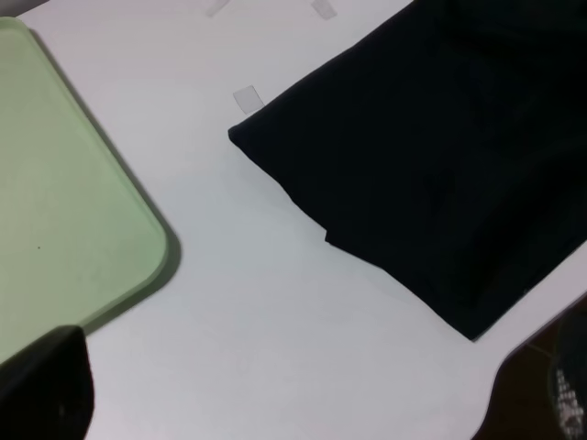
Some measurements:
Input: Looking at this photo, what's the depth of the point at (411, 203)?
(a) 0.244 m
(b) 0.148 m
(c) 0.401 m
Output: c
Input: Could you estimate how far the point at (452, 119) is from the camera?
(a) 0.921 m
(b) 0.296 m
(c) 0.631 m
(d) 0.432 m
Output: d
Input: Compare the depth of the green tray seen at (55, 228) and the point at (155, 373). Which is farther?
(a) the point at (155, 373)
(b) the green tray seen at (55, 228)
Output: b
Input: In this photo, does the point at (280, 158) lie less than 0.6 m from the point the shot was taken from?
(a) Yes
(b) No
Output: a
